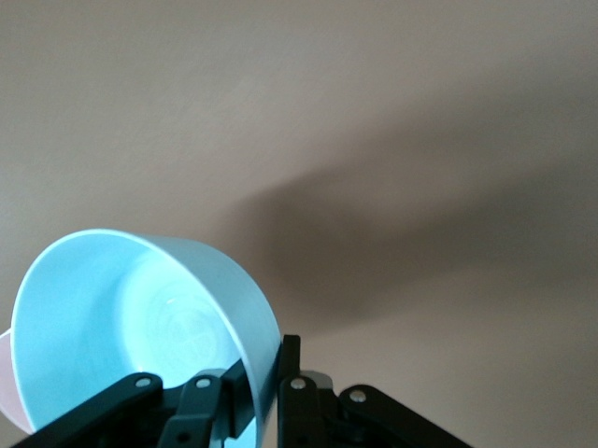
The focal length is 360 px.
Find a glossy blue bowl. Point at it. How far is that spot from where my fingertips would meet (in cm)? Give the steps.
Where the fingertips would meet: at (277, 356), depth ≈ 16.4 cm
Glossy blue bowl: at (115, 303), depth ≈ 18.0 cm
Ahead = object depth − fingertip depth = 18.0 − 16.4 = 1.6 cm
Right of the fingertips ≈ -8.3 cm
Down from the fingertips ≈ -2.0 cm
Total distance = √(ahead² + right² + down²) = √(1.6² + (-8.3)² + (-2.0)²) = 8.7 cm
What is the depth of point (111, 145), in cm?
26.6
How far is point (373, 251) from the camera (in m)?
0.263
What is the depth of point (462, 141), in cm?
23.2
